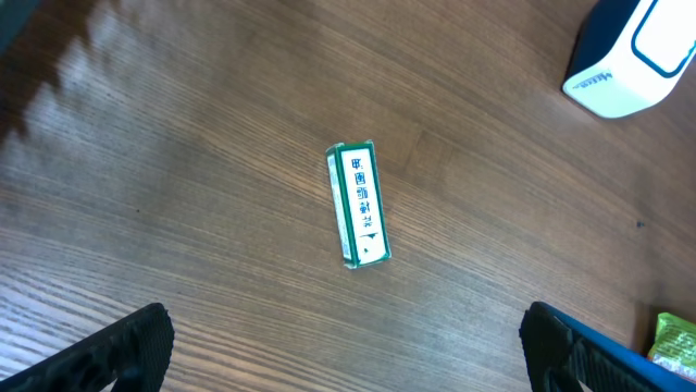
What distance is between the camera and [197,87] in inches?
10.31

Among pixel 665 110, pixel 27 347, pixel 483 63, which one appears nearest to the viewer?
pixel 27 347

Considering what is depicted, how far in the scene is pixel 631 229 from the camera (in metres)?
0.415

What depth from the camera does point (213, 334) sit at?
26.0cm

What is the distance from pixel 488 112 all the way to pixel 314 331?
263 mm

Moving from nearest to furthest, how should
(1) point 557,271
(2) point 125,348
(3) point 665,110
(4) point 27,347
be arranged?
1. (2) point 125,348
2. (4) point 27,347
3. (1) point 557,271
4. (3) point 665,110

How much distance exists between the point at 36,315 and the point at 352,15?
0.321 meters

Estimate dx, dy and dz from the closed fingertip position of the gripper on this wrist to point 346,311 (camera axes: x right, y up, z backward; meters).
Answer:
(-0.002, -0.062, -0.199)

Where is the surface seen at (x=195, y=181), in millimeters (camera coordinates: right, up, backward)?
(-114, 12, -259)

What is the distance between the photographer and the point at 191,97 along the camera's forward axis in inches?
10.25

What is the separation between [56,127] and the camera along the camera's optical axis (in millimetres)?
232

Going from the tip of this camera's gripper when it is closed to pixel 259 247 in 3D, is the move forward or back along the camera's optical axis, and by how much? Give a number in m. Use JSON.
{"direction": "forward", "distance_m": 0.177}

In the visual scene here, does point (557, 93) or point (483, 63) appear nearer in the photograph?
point (483, 63)

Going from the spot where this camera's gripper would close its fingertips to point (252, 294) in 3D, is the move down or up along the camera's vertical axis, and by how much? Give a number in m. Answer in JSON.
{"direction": "down", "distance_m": 0.041}

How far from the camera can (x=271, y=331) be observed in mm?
273

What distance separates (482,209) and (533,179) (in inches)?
2.89

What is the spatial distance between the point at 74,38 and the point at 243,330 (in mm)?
236

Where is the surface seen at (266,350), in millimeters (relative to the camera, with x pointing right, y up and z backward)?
(-64, -118, -272)

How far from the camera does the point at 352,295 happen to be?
29.6 cm

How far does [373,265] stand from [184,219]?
154 millimetres

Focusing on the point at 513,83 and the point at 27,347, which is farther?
the point at 513,83

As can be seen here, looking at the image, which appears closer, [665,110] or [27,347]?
[27,347]

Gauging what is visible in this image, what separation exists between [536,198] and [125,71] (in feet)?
1.261

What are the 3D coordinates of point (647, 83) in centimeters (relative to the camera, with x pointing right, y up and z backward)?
(29.0, 11.1, -34.0)

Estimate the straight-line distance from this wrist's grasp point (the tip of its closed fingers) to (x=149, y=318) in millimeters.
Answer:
49

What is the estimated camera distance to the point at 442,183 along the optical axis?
329mm

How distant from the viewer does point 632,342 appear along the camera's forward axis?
409 mm
